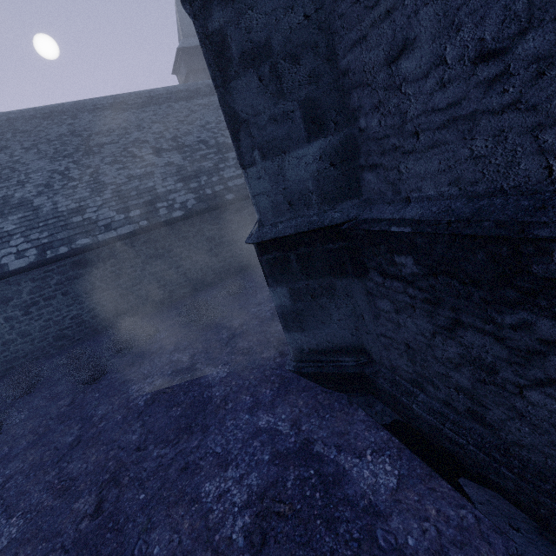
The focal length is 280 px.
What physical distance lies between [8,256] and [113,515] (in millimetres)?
8693

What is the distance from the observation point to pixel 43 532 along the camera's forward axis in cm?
340

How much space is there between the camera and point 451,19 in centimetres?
174

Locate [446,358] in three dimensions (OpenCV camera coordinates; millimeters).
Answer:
(1537, 731, 2529)

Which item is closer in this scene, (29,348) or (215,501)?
(215,501)

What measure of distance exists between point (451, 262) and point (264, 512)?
9.98ft

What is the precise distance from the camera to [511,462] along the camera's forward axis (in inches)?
89.6

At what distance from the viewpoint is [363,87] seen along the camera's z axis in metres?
2.47

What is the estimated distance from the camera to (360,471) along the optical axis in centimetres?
299

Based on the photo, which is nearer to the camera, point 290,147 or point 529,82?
point 529,82

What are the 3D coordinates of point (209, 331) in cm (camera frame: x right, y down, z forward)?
(-178, 140, 726)

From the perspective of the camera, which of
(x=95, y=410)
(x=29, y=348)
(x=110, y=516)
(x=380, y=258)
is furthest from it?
(x=29, y=348)

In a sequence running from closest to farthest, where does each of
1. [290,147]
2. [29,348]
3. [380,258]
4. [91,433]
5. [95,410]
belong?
1. [380,258]
2. [290,147]
3. [91,433]
4. [95,410]
5. [29,348]

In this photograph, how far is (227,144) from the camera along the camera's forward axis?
40.6 ft

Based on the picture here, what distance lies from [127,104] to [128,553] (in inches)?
661

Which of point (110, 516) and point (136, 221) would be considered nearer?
point (110, 516)

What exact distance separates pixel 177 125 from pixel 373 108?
13133mm

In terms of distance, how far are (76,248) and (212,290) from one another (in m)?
4.46

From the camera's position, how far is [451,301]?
7.39 ft

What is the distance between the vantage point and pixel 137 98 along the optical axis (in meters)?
13.9

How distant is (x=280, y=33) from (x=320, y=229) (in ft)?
6.37

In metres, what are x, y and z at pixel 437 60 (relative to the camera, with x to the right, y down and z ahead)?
(1.08, -1.48, 1.89)

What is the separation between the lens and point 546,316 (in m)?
1.70
